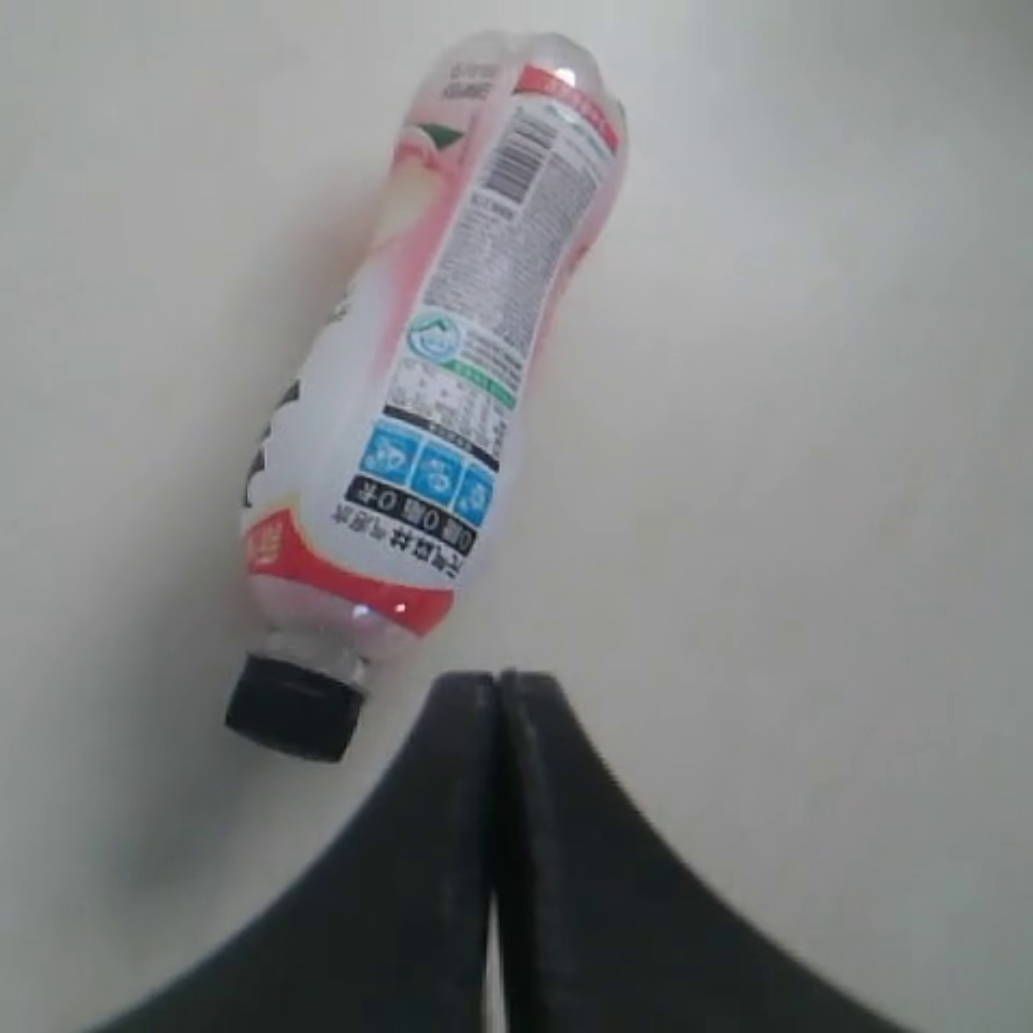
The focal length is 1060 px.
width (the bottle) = 56 millimeters
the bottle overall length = 202 millimeters
